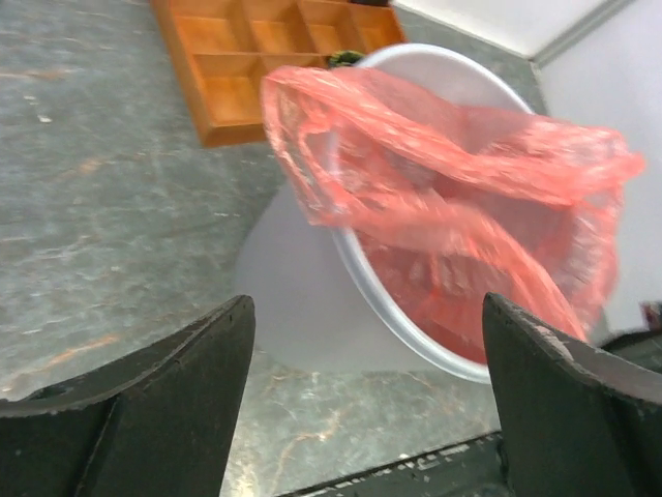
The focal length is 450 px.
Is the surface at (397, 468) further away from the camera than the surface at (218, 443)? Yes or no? yes
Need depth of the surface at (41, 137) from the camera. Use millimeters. 441 millimeters
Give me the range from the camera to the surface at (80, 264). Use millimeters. 422 millimeters
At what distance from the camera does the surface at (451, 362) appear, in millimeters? 245 millimeters
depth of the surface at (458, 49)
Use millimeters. 817 millimeters
